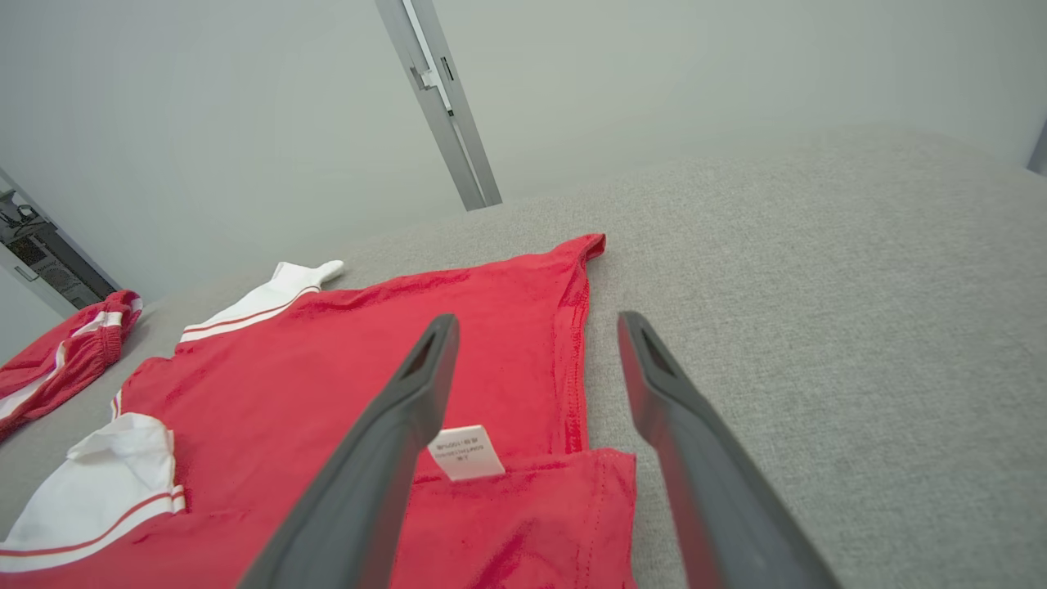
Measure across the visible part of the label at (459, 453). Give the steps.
Actual span ~ 2.6 cm
Edge pixels: (433, 457), (493, 449)
Span in pixels = sqrt((493 - 433)**2 + (457 - 449)**2) = 61 px
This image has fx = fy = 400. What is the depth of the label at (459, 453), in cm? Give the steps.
Depth = focal length * actual span / span in pixels = 400 * 2.6 / 61 = 17.0 cm
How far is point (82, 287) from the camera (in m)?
1.356
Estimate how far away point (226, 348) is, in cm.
35.0
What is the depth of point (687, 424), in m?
0.074
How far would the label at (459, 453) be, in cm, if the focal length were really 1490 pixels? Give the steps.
Depth = focal length * actual span / span in pixels = 1490 * 2.6 / 61 = 63.5 cm
